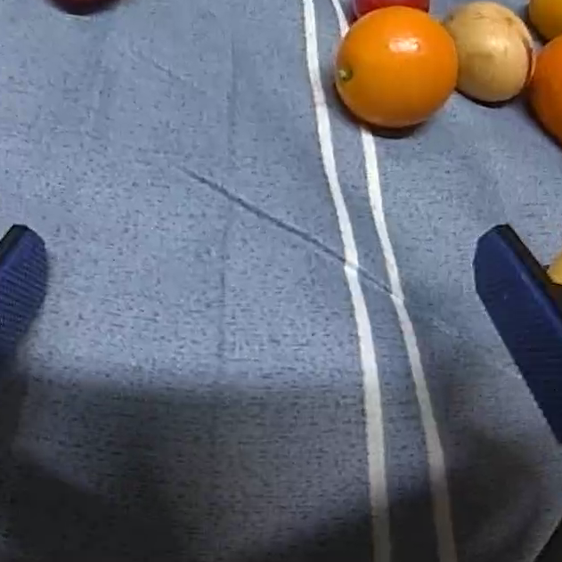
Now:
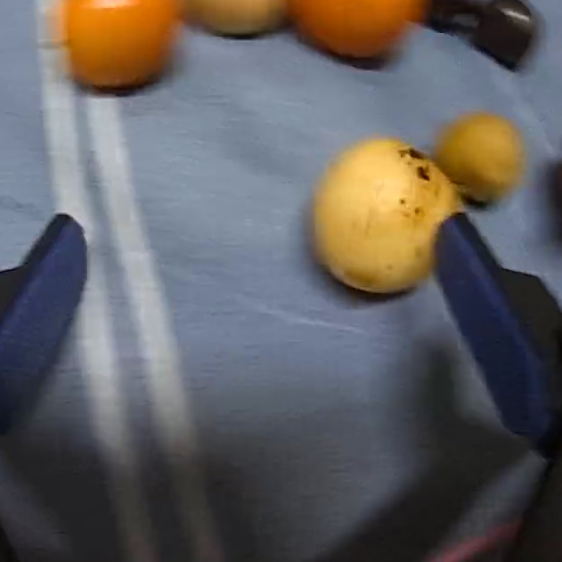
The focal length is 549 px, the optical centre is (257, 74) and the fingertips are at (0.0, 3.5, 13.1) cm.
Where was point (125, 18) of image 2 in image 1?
[418, 66]
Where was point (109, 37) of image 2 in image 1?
[400, 81]
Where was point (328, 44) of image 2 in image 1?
[551, 128]
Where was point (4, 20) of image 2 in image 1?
[257, 22]
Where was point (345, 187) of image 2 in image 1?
out of view
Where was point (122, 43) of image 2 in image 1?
[412, 90]
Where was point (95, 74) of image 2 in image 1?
[373, 112]
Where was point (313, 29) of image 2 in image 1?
[541, 111]
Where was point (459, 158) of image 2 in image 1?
out of view
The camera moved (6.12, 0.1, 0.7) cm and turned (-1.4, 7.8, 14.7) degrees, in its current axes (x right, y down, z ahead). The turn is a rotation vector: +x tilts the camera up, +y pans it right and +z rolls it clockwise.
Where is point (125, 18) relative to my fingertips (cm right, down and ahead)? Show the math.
In image 1: (418, 66)
Lens distortion: small
Corrected for the turn = (418, 66) rotated by (1.4, -7.8, -14.7) degrees = (332, 23)
Disparity in x = 332 - 125 = 207 px
Pixels from centre = 332 - 257 = 75 px
Depth = (focal length × move right - pixels from centre × move ahead) / disparity = (549 × 6.12 - 75 × 0.7) / 207 = (3359.88 - 52.5) / 207 = 3307.38 / 207 = 16.0 cm
Right of the camera ≈ -4.0 cm
Down from the camera ≈ -1.7 cm
Offset = (right, down, depth) - fingertips = (-4.0, -1.7, 16.0) - (0.0, 3.5, 13.1) = (-4.0, -5.2, 2.9) cm
If I closed now, would that point be between the fingertips? no
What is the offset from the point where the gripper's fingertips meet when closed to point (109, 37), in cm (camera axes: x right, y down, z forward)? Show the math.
In image 1: (400, 81)
Lens distortion: small
Corrected for the turn = (400, 81) rotated by (1.4, -7.8, -14.7) degrees = (319, 41)
Disparity in x = 319 - 109 = 210 px
Pixels from centre = 319 - 257 = 62 px
Depth = (focal length × move right - pixels from centre × move ahead) / disparity = (549 × 6.12 - 62 × 0.7) / 210 = (3359.88 - 43.4) / 210 = 3316.48 / 210 = 15.8 cm
Right of the camera = (x - centre x) × depth / focal length = (109 - 257) × 15.8 / 549 = -4.3 cm
Down from the camera = (y - centre y) × depth / focal length = (37 - 74) × 15.8 / 549 = -1.1 cm
Offset = (right, down, depth) - fingertips = (-4.3, -1.1, 15.8) - (0.0, 3.5, 13.1) = (-4.3, -4.6, 2.7) cm
If I closed now, would that point be between the fingertips? no
